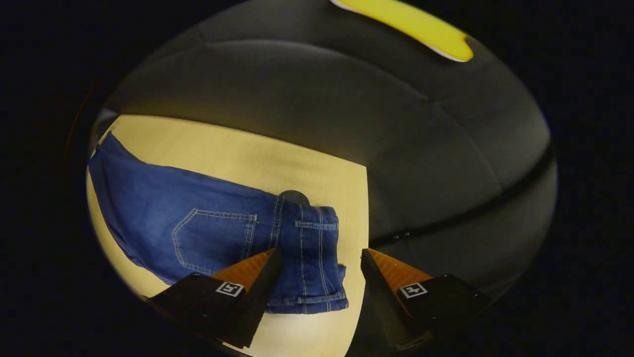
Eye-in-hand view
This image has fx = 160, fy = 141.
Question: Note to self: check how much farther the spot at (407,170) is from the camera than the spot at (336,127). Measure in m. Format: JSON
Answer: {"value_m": 0.055}

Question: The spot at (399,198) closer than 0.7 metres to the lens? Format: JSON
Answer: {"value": true}

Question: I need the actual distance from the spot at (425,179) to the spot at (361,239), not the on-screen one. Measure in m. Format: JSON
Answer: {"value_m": 0.200}

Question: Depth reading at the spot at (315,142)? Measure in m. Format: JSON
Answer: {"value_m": 0.291}

